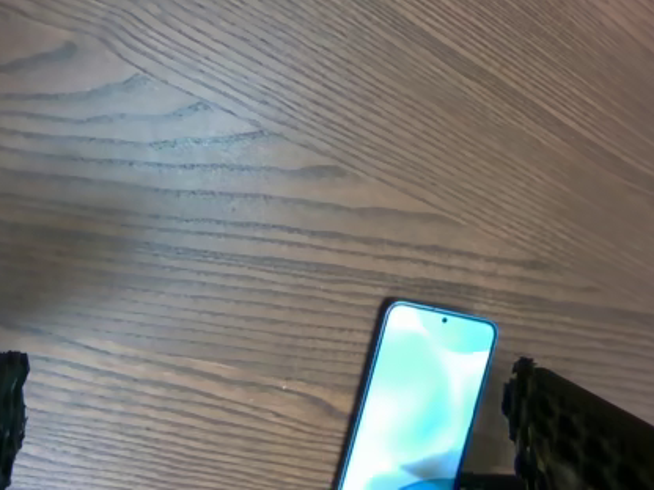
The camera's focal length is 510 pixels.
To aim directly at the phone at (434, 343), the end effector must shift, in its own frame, down.
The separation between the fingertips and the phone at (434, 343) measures 0.242 meters.
